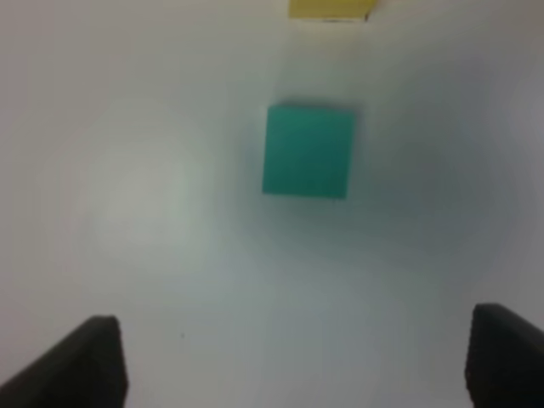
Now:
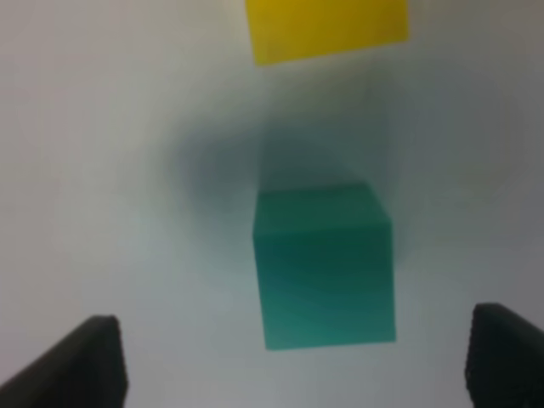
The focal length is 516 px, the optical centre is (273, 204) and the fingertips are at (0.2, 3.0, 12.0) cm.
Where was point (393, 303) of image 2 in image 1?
[345, 174]
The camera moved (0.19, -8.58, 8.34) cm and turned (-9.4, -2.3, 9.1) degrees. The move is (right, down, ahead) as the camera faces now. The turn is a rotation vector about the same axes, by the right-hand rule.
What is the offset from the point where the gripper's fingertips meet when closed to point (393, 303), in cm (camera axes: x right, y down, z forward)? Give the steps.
Same point in image 1: (345, 174)
Lens distortion: small
Without the rotation = (345, 174) rotated by (9.4, 2.3, -9.1) degrees = (356, 74)
Parallax in y = 74 − 303 = -229 px
Pixels from centre = 74 − 204 = -130 px
Depth = (focal length × move down − pixels from centre × move ahead) ÷ parallax = (516 × (-8.58) − (-130) × 8.34) ÷ (-229) = (-4427.28 − (-1084.2)) ÷ (-229) = -3343.08 ÷ (-229) = 14.6 cm
Right of the camera = (x − centre x) × depth ÷ focal length = (393 − 273) × 14.6 ÷ 516 = 3.4 cm
Down from the camera = (y − centre y) × depth ÷ focal length = (303 − 204) × 14.6 ÷ 516 = 2.8 cm
Offset = (right, down, depth) − fingertips = (3.4, 2.8, 14.6) − (0.2, 3.0, 12.0) = (3.2, -0.2, 2.6) cm
Between the fingers? no
